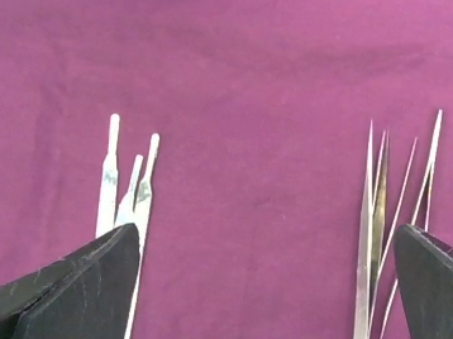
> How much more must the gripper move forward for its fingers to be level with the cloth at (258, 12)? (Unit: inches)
approximately 6.9 inches
